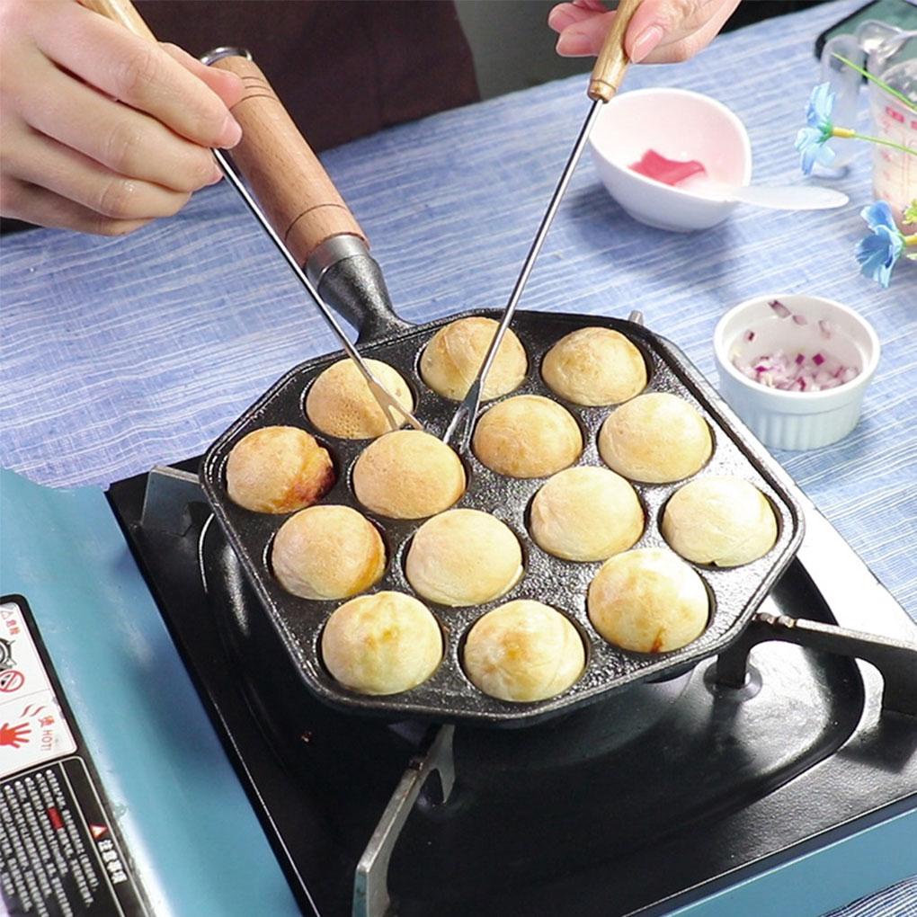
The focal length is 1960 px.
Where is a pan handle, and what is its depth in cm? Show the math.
Position in the image: (305, 202)
Edge pixels: (219, 48), (381, 337)
Apparent span = √((381 − 219)² + (337 − 48)²) = 331 px
Real span ≈ 12.4 cm
Distance = focal length × real span / apparent span = 1960 × 12.4 / 331 = 73.4 cm
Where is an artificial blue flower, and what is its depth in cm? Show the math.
Position in the image: (817, 129)
Edge pixels: (810, 174), (823, 83)
Apparent span = √((823 − 810)² + (174 − 83)²) = 92 px
Real span ≈ 3.9 cm
Distance = focal length × real span / apparent span = 1960 × 3.9 / 92 = 83.1 cm
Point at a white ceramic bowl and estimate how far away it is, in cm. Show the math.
Position in the image: (790, 337)
Edge pixels: (728, 312), (855, 422)
Apparent span = √((855 − 728)² + (422 − 312)²) = 168 px
Real span ≈ 7.0 cm
Distance = focal length × real span / apparent span = 1960 × 7.0 / 168 = 81.7 cm
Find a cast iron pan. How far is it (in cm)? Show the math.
Position in the image: (485, 488)
Edge pixels: (224, 61), (678, 672)
Apparent span = √((678 − 224)² + (672 − 61)²) = 761 px
Real span ≈ 26.6 cm
Distance = focal length × real span / apparent span = 1960 × 26.6 / 761 = 68.5 cm
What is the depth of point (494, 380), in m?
0.717
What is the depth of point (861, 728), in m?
0.674
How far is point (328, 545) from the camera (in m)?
0.660
